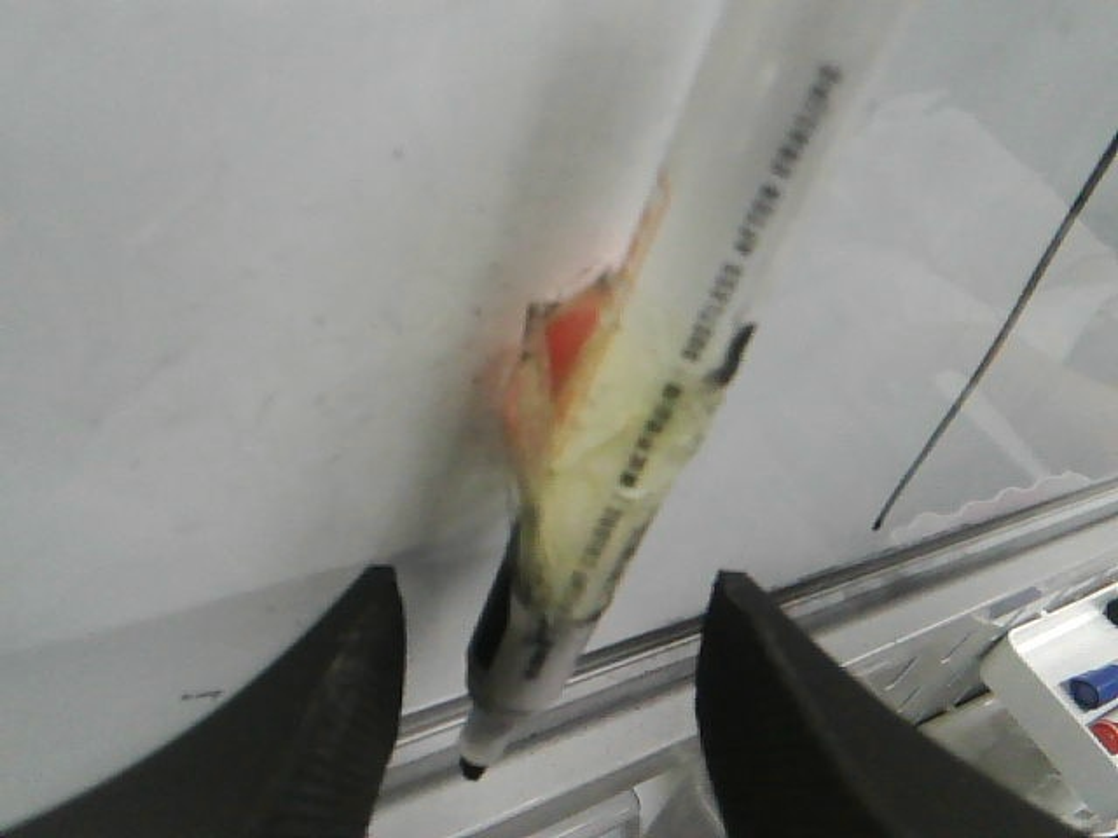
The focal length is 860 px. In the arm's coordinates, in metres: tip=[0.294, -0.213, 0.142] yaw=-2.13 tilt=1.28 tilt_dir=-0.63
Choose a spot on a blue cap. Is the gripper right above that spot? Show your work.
Blue cap: at (1092, 688)
Going straight down, the gripper lands at: (557, 629)
Offset right in the image ≈ 0.330 m
Offset up in the image ≈ 0.174 m (measured in the arm's xy plane; from this camera angle, the point appears below the landing spot)
Image right, in the arm's axes = (cos(yaw), sin(yaw)) = (cos(-2.13), sin(-2.13)) = (-0.531, -0.848)
Image up, in the arm's axes = (-sin(yaw), cos(yaw)) = (0.848, -0.531)
Move = offset right × image right + offset up × image up = 0.330 × (-0.531, -0.848) + 0.174 × (0.848, -0.531) = (-0.028, -0.372) m
New position = tip + move = (0.294, -0.213) + (-0.028, -0.372) = (0.266, -0.585) m
Distance to move = √((-0.028)² + (-0.372)²) = 0.373 m
Lined up (within 0.02 m)? 0.373 ≥ 0.02, so no
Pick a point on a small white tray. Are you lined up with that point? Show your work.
Small white tray: at (1073, 641)
Going straight down, the gripper lands at: (557, 629)
Offset right in the image ≈ 0.339 m
Offset up in the image ≈ 0.207 m
Image right, in the arm's axes = (cos(yaw), sin(yaw)) = (cos(-2.13), sin(-2.13)) = (-0.531, -0.848)
Image up, in the arm's axes = (-sin(yaw), cos(yaw)) = (0.848, -0.531)
Move = offset right × image right + offset up × image up = 0.339 × (-0.531, -0.848) + 0.207 × (0.848, -0.531) = (-0.004, -0.397) m
New position = tip + move = (0.294, -0.213) + (-0.004, -0.397) = (0.290, -0.610) m
Distance to move = √((-0.004)² + (-0.397)²) = 0.397 m
Lined up (within 0.02 m)? 0.397 ≥ 0.02, so no
